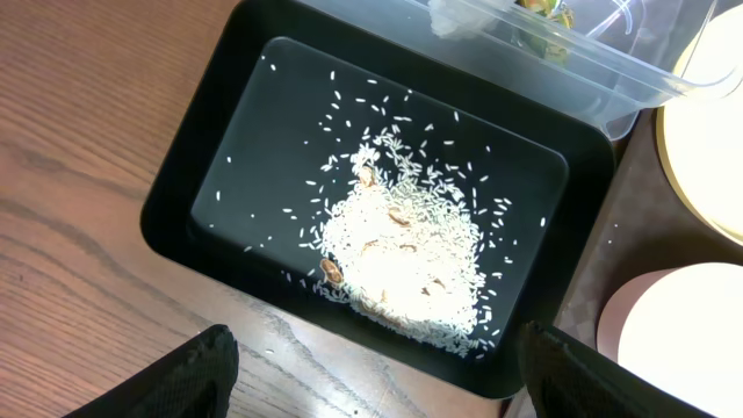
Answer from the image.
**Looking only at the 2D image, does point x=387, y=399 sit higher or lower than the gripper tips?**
Point x=387, y=399 is lower in the 2D image.

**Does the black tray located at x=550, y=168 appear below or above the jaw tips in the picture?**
The black tray located at x=550, y=168 appears above the jaw tips in the picture.

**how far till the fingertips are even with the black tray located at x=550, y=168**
Roughly 19.5 centimeters ahead of the tips.

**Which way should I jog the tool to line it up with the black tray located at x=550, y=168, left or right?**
Right for the black tray located at x=550, y=168.

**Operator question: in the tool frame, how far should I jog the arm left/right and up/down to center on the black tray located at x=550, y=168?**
It's 13.2 centimeters right and 2.4 centimeters down in the gripper's frame.

